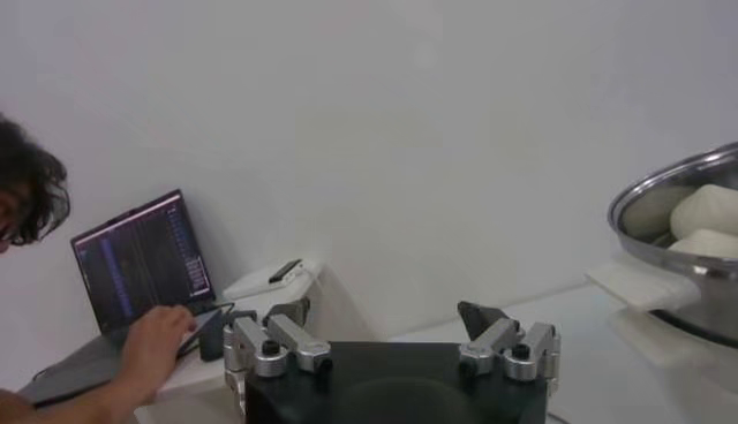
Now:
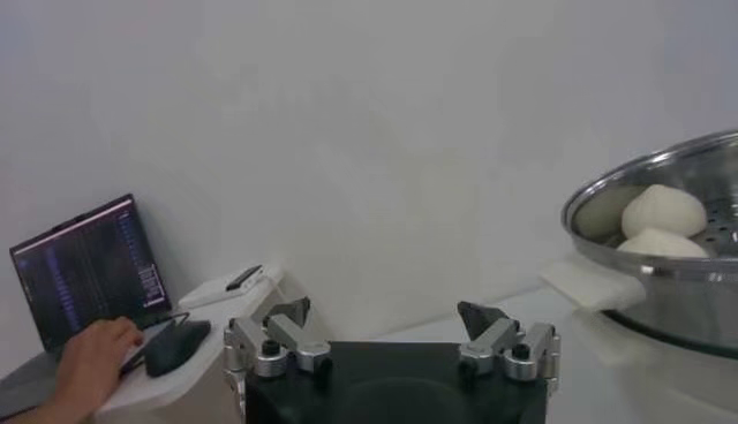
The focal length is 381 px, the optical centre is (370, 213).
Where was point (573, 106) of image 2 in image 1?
[618, 103]
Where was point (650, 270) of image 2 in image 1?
[704, 271]
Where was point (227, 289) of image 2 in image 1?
[270, 282]
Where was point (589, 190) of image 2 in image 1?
[637, 189]
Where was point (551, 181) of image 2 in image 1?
[593, 179]
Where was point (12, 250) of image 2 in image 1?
[72, 241]
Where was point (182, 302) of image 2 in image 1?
[226, 293]
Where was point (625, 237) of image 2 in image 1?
[676, 238]
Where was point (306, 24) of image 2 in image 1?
[347, 25]
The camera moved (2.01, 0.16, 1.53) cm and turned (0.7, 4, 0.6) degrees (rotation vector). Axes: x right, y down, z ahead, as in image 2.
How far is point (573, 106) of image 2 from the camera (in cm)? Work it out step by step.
Match in image 1: (618, 103)
Lens distortion: small
With the camera's turn undone = (618, 103) rotated by (-0.7, -4, -0.6) degrees = (580, 110)
Disparity in x = 580 − 573 = 7 px, too small to triangulate
Depth by eye ≈ 59.9 cm
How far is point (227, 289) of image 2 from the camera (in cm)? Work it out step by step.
Match in image 1: (270, 282)
Lens distortion: small
With the camera's turn undone = (270, 282) rotated by (-0.7, -4, -0.6) degrees = (241, 290)
Disparity in x = 241 − 227 = 14 px
Pixels from centre = 241 − 370 = -129 px
Depth = (focal length × move right − pixels from centre × move ahead) ÷ disparity = (381 × 2.01 − (-129) × 1.53) ÷ 14 = (765.81 − (-197.37)) ÷ 14 = 963.18 ÷ 14 = 68.8 cm
